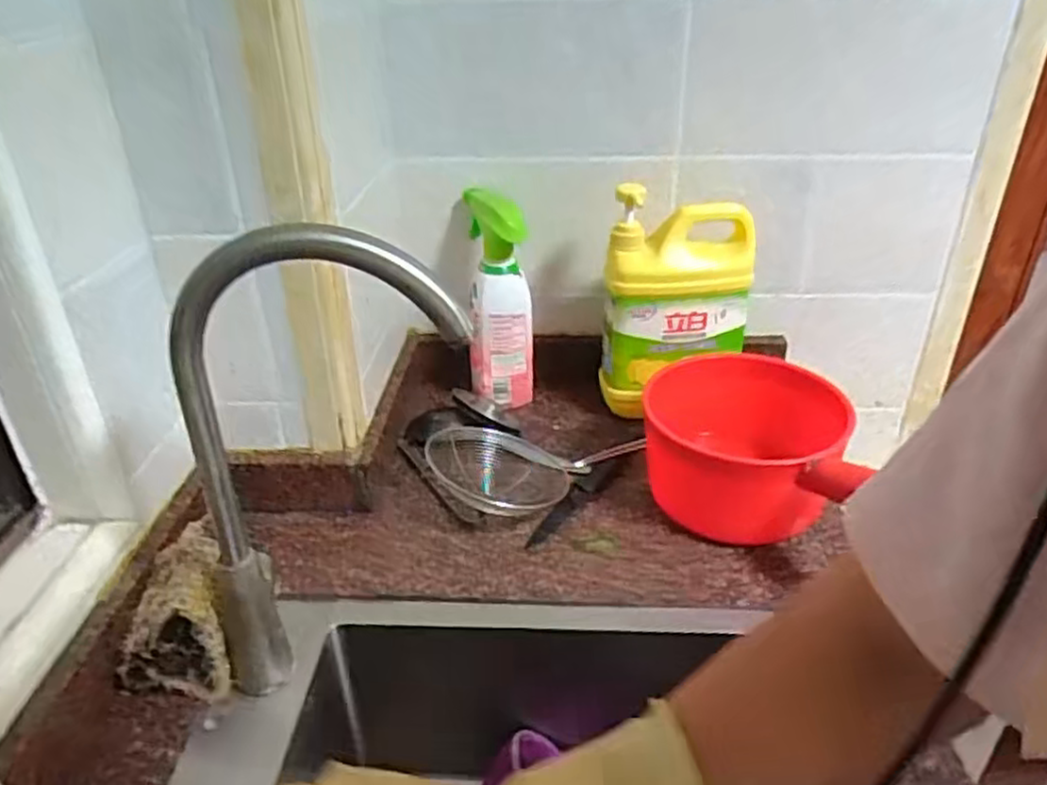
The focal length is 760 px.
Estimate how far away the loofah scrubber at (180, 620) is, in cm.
54.8
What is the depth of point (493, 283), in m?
0.790
